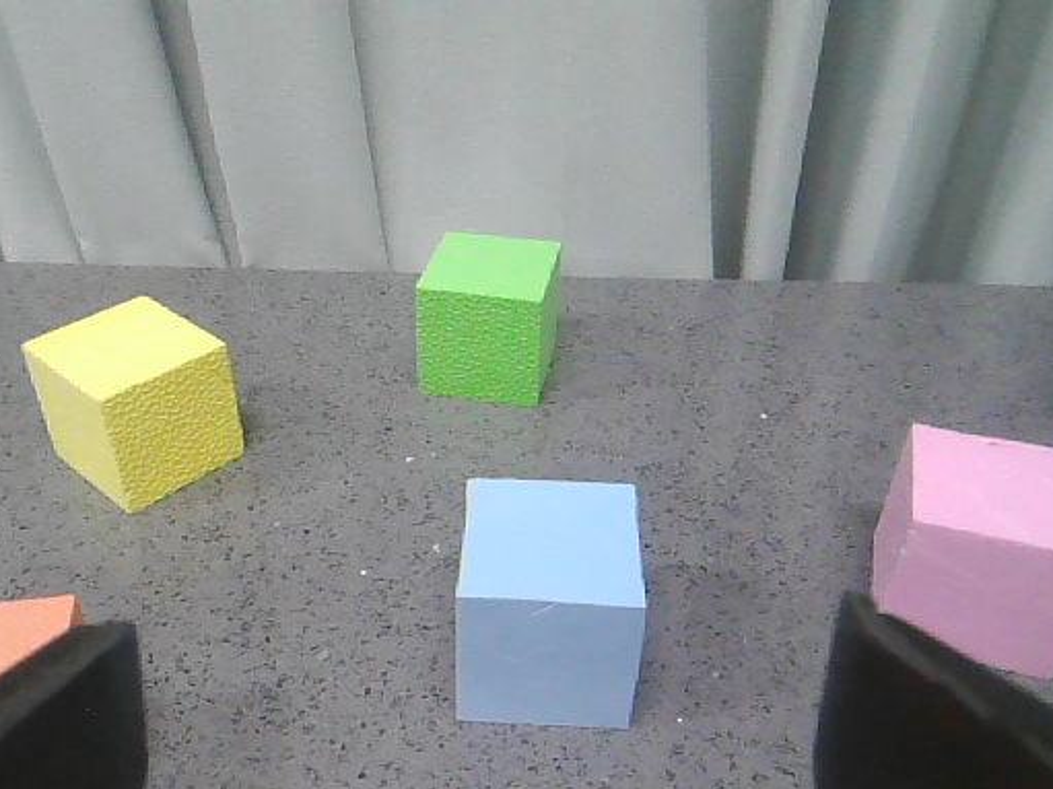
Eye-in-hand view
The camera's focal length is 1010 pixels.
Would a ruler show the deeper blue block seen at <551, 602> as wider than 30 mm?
yes
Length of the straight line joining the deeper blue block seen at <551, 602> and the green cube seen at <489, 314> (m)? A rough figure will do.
It's about 0.19 m.
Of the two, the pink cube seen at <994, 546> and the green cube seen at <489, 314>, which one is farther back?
The green cube, it's more distant.
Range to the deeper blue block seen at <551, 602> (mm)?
That's 312 mm.
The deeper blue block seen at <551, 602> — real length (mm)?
I'd guess 83 mm.
